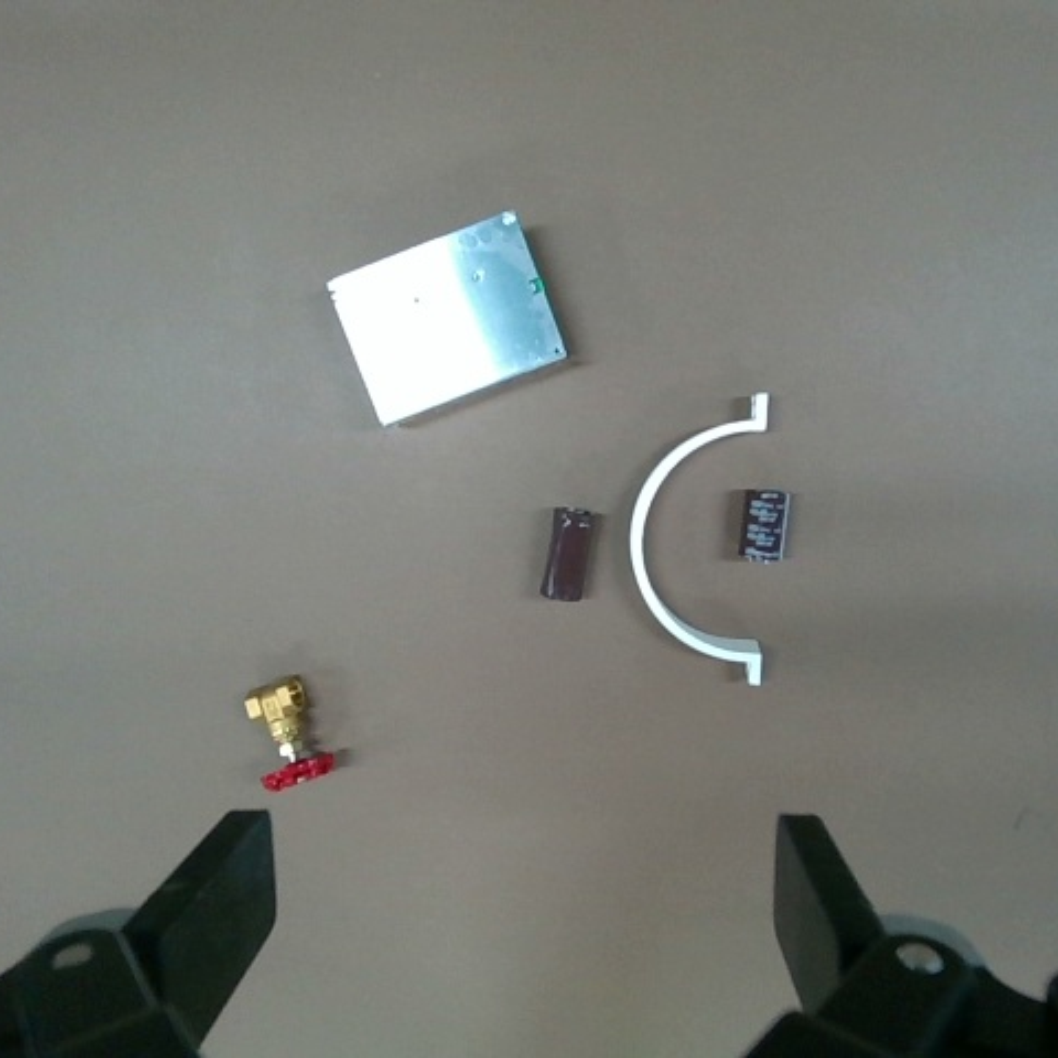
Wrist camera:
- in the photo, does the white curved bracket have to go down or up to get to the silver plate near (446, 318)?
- up
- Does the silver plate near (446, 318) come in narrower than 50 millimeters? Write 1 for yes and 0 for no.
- 0
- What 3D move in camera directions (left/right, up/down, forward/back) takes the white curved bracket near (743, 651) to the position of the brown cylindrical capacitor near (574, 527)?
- left: 117 millimeters, then up: 85 millimeters, then back: 7 millimeters
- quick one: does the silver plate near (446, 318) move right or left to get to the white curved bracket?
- right
